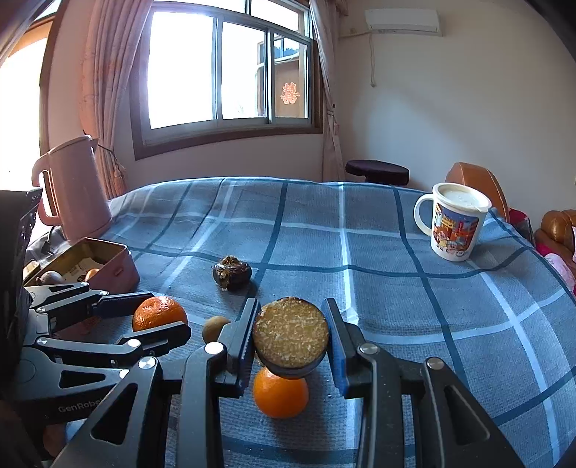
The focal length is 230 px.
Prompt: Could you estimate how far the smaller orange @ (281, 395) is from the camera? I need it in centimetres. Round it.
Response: About 11 centimetres.

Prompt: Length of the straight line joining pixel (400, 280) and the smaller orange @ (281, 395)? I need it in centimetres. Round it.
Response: About 20 centimetres.

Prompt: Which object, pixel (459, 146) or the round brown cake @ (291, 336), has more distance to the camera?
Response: Pixel (459, 146).

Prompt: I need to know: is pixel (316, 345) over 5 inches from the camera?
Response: Nope.

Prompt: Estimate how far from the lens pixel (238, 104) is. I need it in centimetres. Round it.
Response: About 150 centimetres.

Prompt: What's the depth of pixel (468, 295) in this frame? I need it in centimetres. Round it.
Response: About 21 centimetres.

